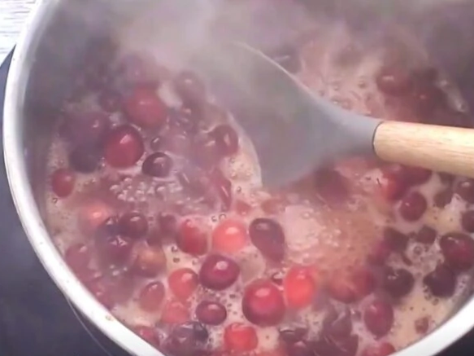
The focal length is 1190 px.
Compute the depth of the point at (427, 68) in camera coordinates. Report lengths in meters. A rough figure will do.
Its depth is about 0.46 meters.

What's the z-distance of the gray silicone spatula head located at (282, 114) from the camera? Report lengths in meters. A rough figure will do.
Its depth is about 0.43 meters.

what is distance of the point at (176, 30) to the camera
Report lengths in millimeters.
I'd say 449 millimeters.

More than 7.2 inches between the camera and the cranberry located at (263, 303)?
Yes.

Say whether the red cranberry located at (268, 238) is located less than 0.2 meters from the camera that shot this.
No.

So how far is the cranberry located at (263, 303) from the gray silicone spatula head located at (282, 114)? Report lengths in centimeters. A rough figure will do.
That's roughly 7 centimeters.

